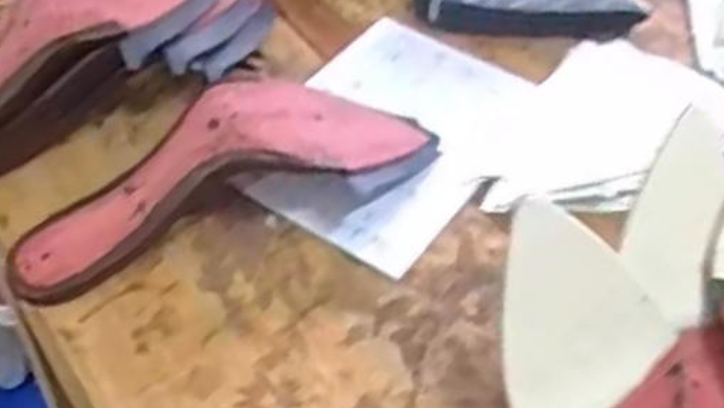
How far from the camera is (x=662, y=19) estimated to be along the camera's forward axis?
0.650m

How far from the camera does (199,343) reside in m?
0.476

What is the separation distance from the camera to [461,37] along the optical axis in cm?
64.0

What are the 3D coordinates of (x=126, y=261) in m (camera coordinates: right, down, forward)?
(-0.126, 0.031, 0.499)

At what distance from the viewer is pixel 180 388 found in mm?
459

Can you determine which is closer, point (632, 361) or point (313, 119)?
point (632, 361)

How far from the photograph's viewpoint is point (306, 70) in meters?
0.614

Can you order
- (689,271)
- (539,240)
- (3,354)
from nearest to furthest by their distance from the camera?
(539,240)
(689,271)
(3,354)

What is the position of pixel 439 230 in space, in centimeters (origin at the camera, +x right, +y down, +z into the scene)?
(4.3, 1.4, 53.1)

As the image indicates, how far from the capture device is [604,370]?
0.436m

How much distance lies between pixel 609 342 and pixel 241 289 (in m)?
0.185

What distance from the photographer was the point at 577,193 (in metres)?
0.541

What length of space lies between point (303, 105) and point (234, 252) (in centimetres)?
9.1

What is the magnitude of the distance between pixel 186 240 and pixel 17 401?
0.827 m

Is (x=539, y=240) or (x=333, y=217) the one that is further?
(x=333, y=217)

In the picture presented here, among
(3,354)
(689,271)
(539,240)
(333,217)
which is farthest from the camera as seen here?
(3,354)

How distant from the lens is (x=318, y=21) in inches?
25.92

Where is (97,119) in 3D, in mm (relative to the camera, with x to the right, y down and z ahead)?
(-165, -52, 580)

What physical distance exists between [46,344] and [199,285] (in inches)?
3.28

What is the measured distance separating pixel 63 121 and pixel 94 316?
0.449ft

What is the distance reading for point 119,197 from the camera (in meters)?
0.509

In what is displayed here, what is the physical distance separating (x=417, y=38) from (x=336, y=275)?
0.655 ft
